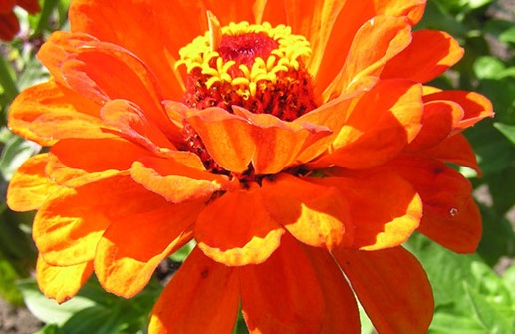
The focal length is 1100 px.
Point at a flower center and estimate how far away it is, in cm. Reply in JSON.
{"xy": [245, 75], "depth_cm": 20.9}
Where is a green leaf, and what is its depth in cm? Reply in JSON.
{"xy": [50, 305], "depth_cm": 29.0}
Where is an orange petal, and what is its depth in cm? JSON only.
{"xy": [105, 74], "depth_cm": 20.5}
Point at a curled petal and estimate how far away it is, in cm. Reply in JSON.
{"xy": [251, 139], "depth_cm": 18.6}
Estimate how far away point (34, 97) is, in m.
0.211
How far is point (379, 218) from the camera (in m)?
0.186
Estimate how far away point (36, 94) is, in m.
0.211
